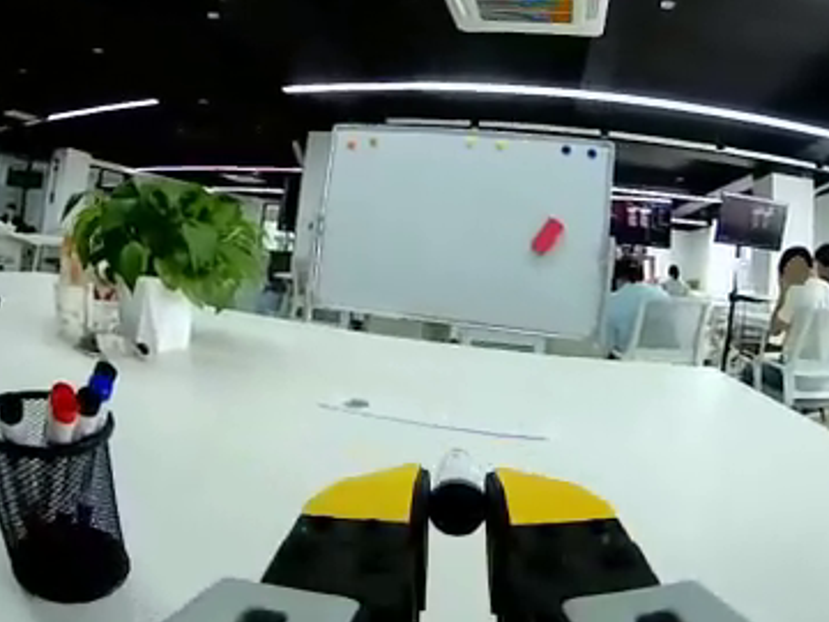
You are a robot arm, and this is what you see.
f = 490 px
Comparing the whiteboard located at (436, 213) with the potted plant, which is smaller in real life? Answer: potted plant
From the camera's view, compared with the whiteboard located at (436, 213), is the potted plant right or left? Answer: left
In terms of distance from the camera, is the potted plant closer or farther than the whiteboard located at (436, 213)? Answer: closer
